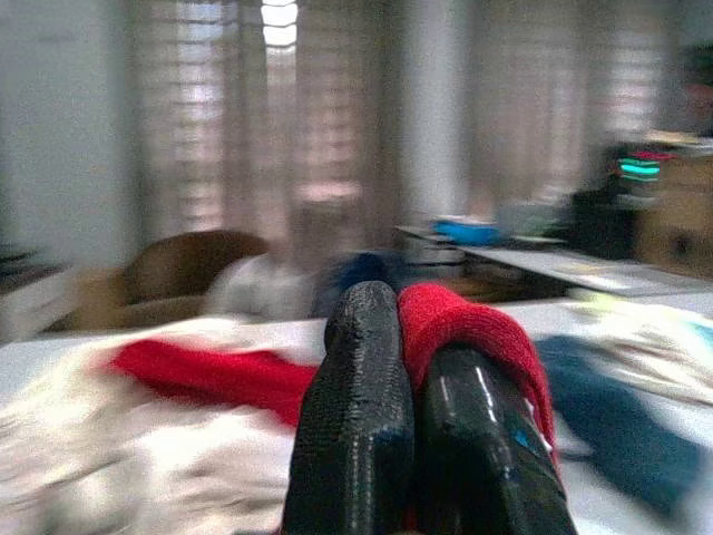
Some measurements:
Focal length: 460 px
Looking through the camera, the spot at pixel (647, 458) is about 37.4 centimeters away.
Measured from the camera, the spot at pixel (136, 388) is 33.7 centimeters away.
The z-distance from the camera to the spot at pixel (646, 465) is 37.1 centimeters.
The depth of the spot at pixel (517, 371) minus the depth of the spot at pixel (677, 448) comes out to -31.7 centimeters.
